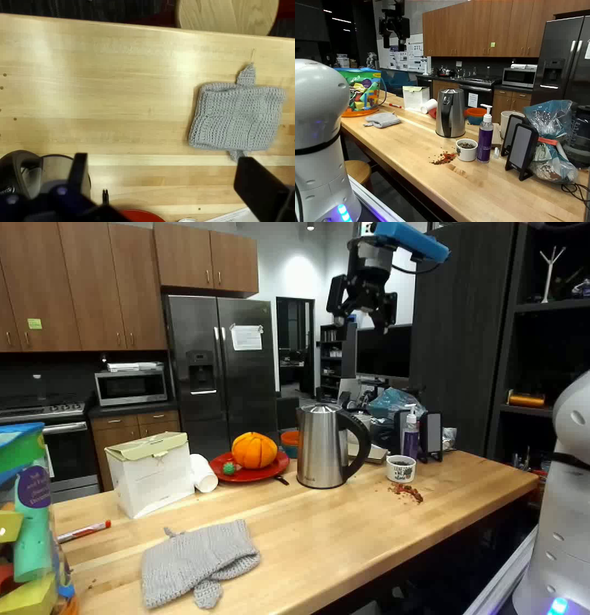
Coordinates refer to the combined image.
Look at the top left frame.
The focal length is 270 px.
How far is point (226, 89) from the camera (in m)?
0.558
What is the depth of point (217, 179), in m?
0.656
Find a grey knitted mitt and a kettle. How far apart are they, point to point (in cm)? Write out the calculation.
Grey knitted mitt: pixel (238, 116), depth ≈ 57.9 cm
Kettle: pixel (56, 166), depth ≈ 52.8 cm
Gap in the image plane ≈ 39.0 cm
Depth gap = 57.9 - 52.8 = 5.1 cm
Total distance = √(gap in the image plane² + depth gap²) = √(39.0² + 5.1²) = 39.3 cm
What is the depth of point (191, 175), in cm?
64.1
